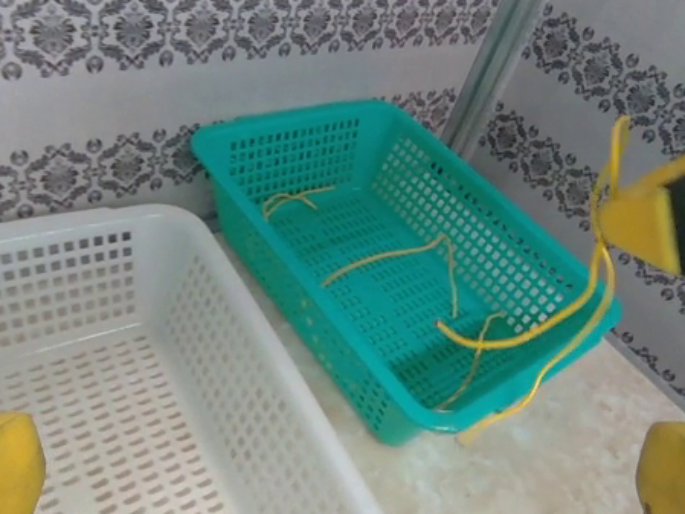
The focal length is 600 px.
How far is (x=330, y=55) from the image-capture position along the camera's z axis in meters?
0.596

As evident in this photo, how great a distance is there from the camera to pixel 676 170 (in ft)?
0.790

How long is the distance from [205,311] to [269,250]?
8.0cm

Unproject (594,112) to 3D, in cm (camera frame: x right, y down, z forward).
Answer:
(28.7, -16.5, 67.6)

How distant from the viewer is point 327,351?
489 mm

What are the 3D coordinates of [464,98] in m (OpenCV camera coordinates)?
(0.160, -0.208, 0.781)

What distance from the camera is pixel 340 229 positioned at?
0.659 metres

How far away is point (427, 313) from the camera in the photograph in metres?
0.605

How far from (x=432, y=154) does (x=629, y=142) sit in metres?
0.221

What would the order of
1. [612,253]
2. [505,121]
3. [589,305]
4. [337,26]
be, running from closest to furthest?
[589,305] < [337,26] < [612,253] < [505,121]

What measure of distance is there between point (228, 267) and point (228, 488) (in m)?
0.154

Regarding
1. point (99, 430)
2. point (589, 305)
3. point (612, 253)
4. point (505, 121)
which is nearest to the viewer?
point (99, 430)

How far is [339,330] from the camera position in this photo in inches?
16.76

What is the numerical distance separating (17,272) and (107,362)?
0.321 ft

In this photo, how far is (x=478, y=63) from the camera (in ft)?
2.448

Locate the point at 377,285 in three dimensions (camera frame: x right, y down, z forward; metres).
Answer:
(0.036, 0.029, 0.613)

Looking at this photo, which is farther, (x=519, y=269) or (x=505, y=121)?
(x=505, y=121)

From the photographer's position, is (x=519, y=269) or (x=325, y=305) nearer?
(x=325, y=305)

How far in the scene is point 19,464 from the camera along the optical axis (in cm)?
9.0

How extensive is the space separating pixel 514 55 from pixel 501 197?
9.20 inches

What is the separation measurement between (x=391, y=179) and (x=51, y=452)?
0.439 meters

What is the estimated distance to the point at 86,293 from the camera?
0.455m

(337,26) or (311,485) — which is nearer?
(311,485)
